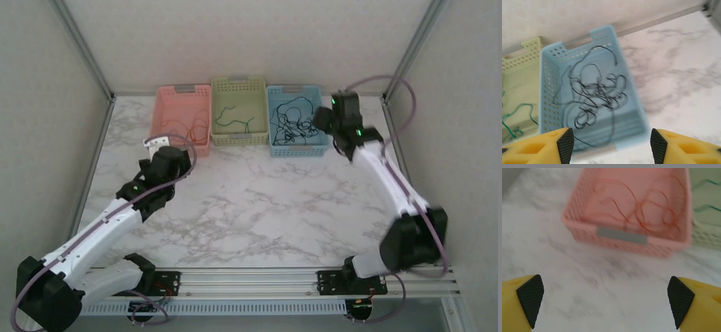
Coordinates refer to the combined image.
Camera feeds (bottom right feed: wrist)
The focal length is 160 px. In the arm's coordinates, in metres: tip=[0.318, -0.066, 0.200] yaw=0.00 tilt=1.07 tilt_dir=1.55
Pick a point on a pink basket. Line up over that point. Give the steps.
Pink basket: pixel (622, 236)
Going straight down, the gripper lands at: (602, 315)
Gap right in the image ≈ 0.027 m
Gap up in the image ≈ 0.102 m
Image right, in the arm's axes = (cos(yaw), sin(yaw)) = (cos(0.00), sin(0.00)) = (1.000, 0.000)
Image up, in the arm's axes = (-sin(yaw), cos(yaw)) = (0.000, 1.000)
Move = gap right * image right + gap up * image up = 0.027 * (1.000, 0.000) + 0.102 * (0.000, 1.000) = (0.027, 0.102) m
New position = tip + move = (0.318, -0.066) + (0.027, 0.102) = (0.345, 0.036) m
Length of the move = sqrt(0.027^2 + 0.102^2) = 0.106 m
Lined up already (within 0.02 m)? 0.106 >= 0.02, so no
